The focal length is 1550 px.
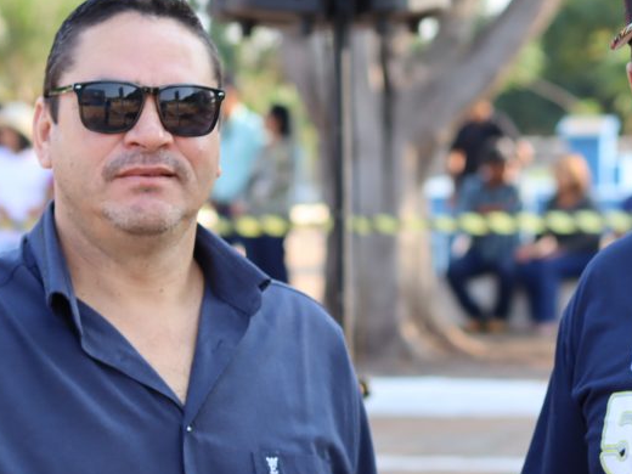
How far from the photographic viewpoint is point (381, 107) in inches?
476

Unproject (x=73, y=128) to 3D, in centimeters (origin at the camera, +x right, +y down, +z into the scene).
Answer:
(-44, -20, 286)

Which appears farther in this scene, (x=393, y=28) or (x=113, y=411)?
(x=393, y=28)

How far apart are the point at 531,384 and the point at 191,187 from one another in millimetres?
8202

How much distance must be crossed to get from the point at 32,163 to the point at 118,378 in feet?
37.1

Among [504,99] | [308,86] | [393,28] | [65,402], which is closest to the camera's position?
[65,402]

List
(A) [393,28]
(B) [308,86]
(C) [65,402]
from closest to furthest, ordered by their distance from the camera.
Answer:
(C) [65,402] < (A) [393,28] < (B) [308,86]

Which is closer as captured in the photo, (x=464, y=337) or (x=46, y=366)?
(x=46, y=366)

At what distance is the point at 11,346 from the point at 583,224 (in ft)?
34.3

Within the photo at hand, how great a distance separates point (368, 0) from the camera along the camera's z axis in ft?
25.9

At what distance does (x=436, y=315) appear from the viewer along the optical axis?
41.9ft

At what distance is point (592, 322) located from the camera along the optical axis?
2.63 metres

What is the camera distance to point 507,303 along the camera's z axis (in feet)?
45.8

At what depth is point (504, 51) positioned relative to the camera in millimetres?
12137

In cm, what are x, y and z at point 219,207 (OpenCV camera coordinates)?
(-79, -24, 1272)

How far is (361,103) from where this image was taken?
12047 mm

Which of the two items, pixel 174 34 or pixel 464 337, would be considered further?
pixel 464 337

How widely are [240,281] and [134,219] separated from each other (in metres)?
0.27

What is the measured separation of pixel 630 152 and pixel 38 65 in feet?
77.3

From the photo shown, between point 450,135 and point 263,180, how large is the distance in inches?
61.4

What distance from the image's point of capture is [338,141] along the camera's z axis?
7.22m

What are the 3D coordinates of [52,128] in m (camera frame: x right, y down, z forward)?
(-0.49, -0.20, 2.92)

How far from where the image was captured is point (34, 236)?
2846 mm
